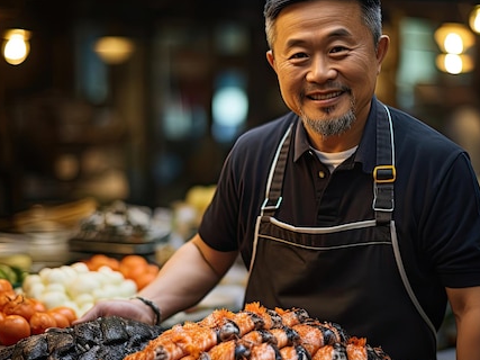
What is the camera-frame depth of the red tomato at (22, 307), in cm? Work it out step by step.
Edge pixels: (5, 303), (37, 311)
True size across the view ≈ 10.9 cm
Size in the image = √((37 − 5)² + (311 − 303)²) = 33 px
Focal length ≈ 820 px
Depth = focal length × true size ÷ size in the image = 820 × 10.9 ÷ 33 = 270.8 cm
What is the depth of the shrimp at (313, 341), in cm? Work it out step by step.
Edge pixels: (302, 345), (336, 328)
True size across the view ≈ 9.9 cm
Size in the image = √((336 − 302)² + (345 − 328)²) = 38 px
Depth = focal length × true size ÷ size in the image = 820 × 9.9 ÷ 38 = 213.6 cm
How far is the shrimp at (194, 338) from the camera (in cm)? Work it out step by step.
Edge pixels: (177, 346), (215, 328)
True size across the view ≈ 10.2 cm
Size in the image = √((215 − 177)² + (346 − 328)²) = 42 px
Depth = focal length × true size ÷ size in the image = 820 × 10.2 ÷ 42 = 199.1 cm
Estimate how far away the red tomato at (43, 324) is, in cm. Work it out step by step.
Edge pixels: (29, 323), (57, 323)
True size across the view ≈ 9.1 cm
Size in the image = 57 − 29 = 28 px
Depth = focal length × true size ÷ size in the image = 820 × 9.1 ÷ 28 = 266.5 cm
